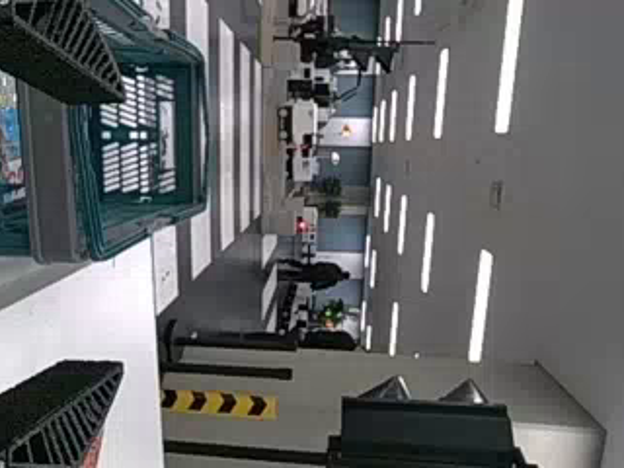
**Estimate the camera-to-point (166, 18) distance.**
Approximately 2.59 m.

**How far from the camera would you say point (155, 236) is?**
Approximately 2.58 m.

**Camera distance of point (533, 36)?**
Approximately 3.60 m.

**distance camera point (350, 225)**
Approximately 12.51 m.

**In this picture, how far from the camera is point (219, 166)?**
Approximately 4.06 m.

